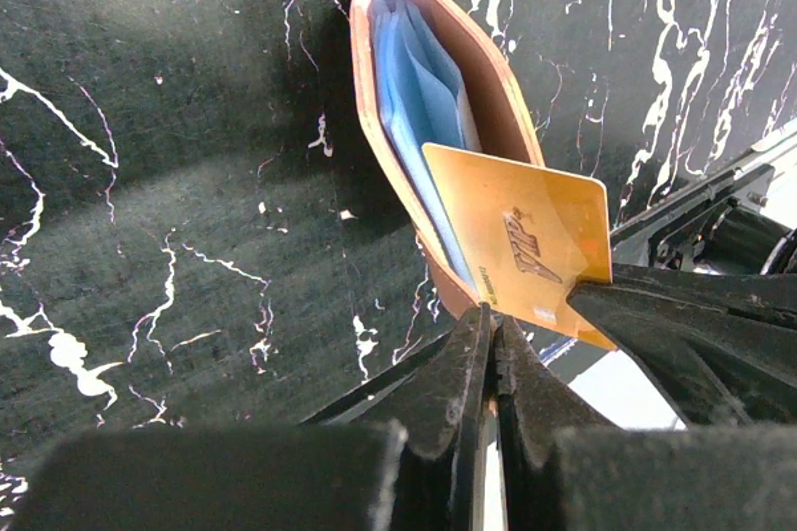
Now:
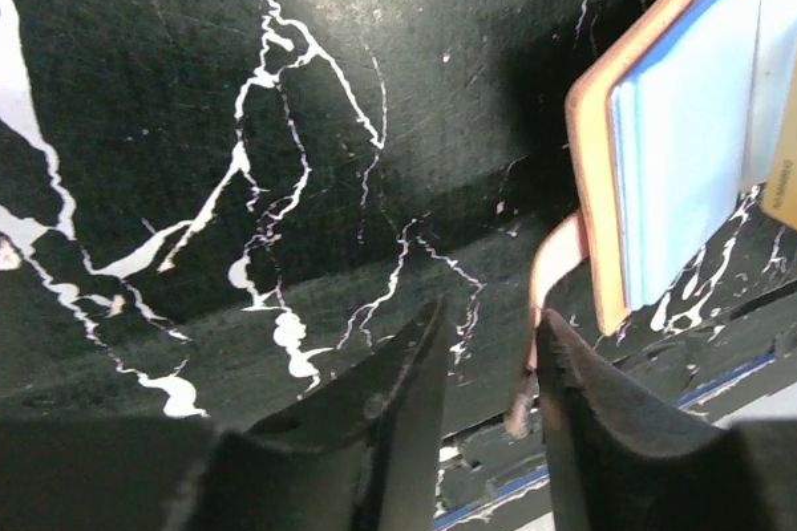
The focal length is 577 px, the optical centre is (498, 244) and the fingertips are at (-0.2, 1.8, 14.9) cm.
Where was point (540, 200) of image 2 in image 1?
[301, 196]
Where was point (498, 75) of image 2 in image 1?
[219, 89]
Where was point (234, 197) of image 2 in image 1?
out of view
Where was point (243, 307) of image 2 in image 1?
[7, 333]
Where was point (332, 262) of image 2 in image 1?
[96, 278]
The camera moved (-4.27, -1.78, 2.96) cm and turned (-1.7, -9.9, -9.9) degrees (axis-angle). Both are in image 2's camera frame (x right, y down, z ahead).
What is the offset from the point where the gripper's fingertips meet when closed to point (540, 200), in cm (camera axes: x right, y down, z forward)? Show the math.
Same point in image 1: (301, 196)
Lens distortion: small
With the camera's turn undone = (301, 196) rotated by (1.7, 9.9, 9.9) degrees = (418, 157)
Disparity in x = 418 - 540 = -122 px
Pixels from centre = 418 - 498 = -80 px
Depth = (focal length × move right - pixels from centre × move ahead) / disparity = (577 × (-4.27) - (-80) × 2.96) / (-122) = (-2463.79 - (-236.8)) / (-122) = -2226.99 / (-122) = 18.3 cm
Right of the camera = (x - centre x) × depth / focal length = (540 - 498) × 18.3 / 577 = 1.3 cm
Down from the camera = (y - centre y) × depth / focal length = (200 - 244) × 18.3 / 577 = -1.4 cm
Offset = (right, down, depth) - fingertips = (1.3, -1.4, 18.3) - (-0.2, 1.8, 14.9) = (1.5, -3.2, 3.4) cm
Is that point where the fingertips would close? no
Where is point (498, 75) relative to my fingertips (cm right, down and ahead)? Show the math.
Same point in image 1: (219, 89)
Lens distortion: small
With the camera's turn undone = (219, 89) rotated by (1.7, 9.9, 9.9) degrees = (361, 45)
Disparity in x = 361 - 498 = -137 px
Pixels from centre = 361 - 498 = -137 px
Depth = (focal length × move right - pixels from centre × move ahead) / disparity = (577 × (-4.27) - (-137) × 2.96) / (-137) = (-2463.79 - (-405.52)) / (-137) = -2058.27 / (-137) = 15.0 cm
Right of the camera = (x - centre x) × depth / focal length = (498 - 498) × 15.0 / 577 = 0.0 cm
Down from the camera = (y - centre y) × depth / focal length = (75 - 244) × 15.0 / 577 = -4.4 cm
Offset = (right, down, depth) - fingertips = (0.0, -4.4, 15.0) - (-0.2, 1.8, 14.9) = (0.2, -6.2, 0.1) cm
Is that point where the fingertips would close? no
